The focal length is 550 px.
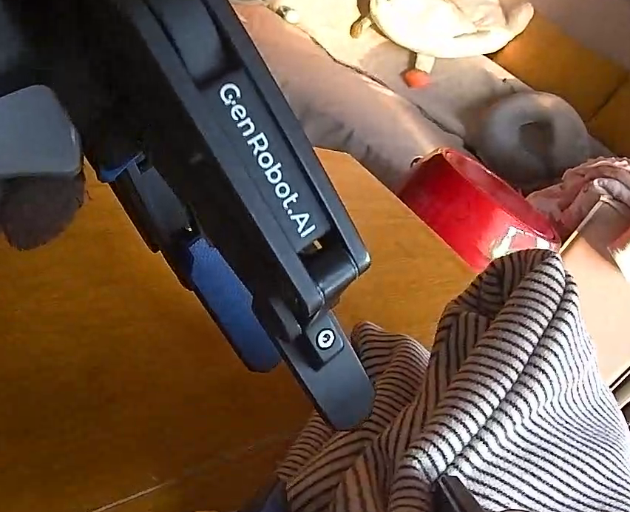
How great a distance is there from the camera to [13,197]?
0.128 m

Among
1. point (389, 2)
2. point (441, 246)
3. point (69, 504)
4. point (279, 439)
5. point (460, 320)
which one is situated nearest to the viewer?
point (69, 504)

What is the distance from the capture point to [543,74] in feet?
5.282

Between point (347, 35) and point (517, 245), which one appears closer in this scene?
point (517, 245)

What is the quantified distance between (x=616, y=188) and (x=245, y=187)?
3.092 feet

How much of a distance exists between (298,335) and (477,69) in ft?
5.479

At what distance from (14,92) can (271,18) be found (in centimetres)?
184.4

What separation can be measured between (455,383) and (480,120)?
152.3 centimetres

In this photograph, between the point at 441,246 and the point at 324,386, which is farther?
the point at 441,246

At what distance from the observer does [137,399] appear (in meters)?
0.204

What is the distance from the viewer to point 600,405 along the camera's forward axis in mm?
168

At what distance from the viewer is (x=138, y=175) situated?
184mm

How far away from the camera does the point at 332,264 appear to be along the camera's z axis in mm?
120

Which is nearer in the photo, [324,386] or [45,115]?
[45,115]

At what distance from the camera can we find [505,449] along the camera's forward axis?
0.146m

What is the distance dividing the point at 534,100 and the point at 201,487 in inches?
59.31

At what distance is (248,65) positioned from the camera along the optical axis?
0.098 m

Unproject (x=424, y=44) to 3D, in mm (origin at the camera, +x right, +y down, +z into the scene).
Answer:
(336, -695, 1671)

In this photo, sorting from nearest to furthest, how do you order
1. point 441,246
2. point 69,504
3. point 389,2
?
point 69,504, point 441,246, point 389,2

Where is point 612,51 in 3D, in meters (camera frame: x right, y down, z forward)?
(0.938, -0.715, 1.535)

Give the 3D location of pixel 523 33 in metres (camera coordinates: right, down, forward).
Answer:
(0.668, -0.773, 1.658)

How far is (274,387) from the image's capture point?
0.249 m

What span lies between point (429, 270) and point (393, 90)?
1.419 meters
